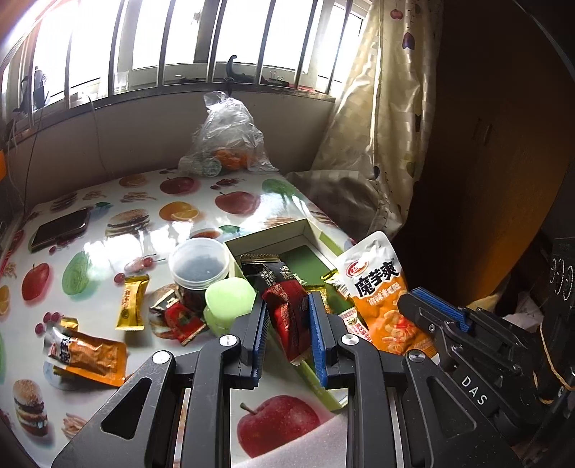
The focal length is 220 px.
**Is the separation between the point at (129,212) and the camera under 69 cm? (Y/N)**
Y.

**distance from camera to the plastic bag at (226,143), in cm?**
Approx. 45.5 cm.

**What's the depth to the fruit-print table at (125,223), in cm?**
Approx. 32.8 cm.

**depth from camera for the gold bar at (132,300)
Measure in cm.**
Approx. 21.0 cm.

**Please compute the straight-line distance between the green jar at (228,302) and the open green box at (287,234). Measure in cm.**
Approx. 18.5 cm.

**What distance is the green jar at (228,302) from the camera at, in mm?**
Approx. 193 mm.

